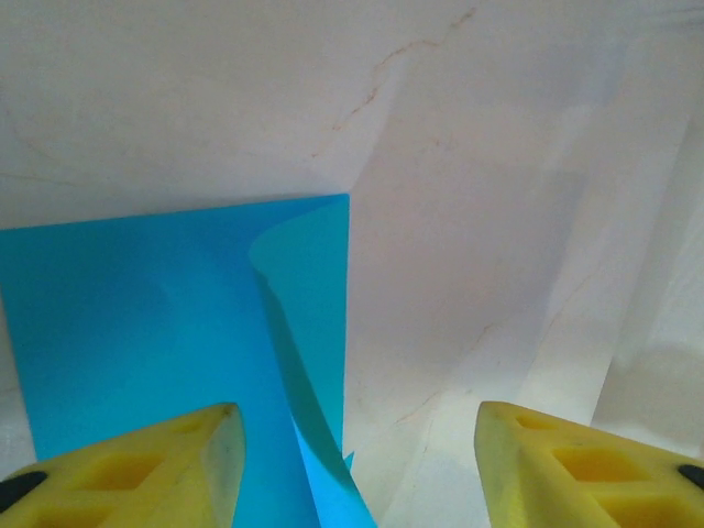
less depth (the spot at pixel (584, 226) vs the spot at pixel (669, 425))	the spot at pixel (584, 226)
less depth (the spot at pixel (581, 105) vs the spot at pixel (65, 179))	the spot at pixel (65, 179)
less depth (the spot at pixel (205, 466) vs the spot at pixel (669, 381))	the spot at pixel (205, 466)
